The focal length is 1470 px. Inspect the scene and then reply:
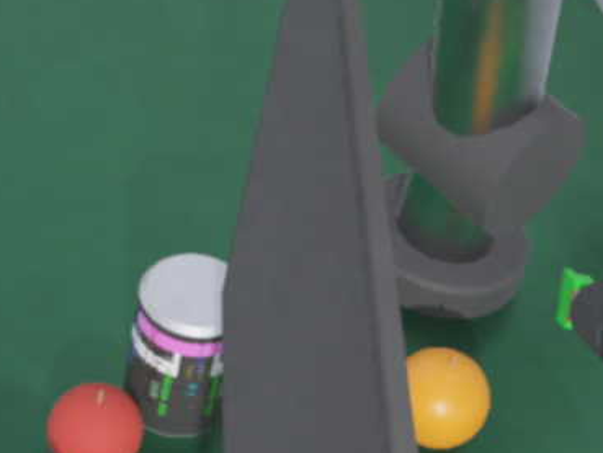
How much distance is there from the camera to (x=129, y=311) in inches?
42.82

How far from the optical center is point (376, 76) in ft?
4.459

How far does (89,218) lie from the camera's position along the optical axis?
115.1 cm

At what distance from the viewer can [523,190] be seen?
1076 millimetres

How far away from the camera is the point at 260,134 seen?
31.49 inches

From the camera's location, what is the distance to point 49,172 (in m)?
1.180

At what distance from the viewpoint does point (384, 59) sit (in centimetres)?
138.0

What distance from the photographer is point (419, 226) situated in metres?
1.129
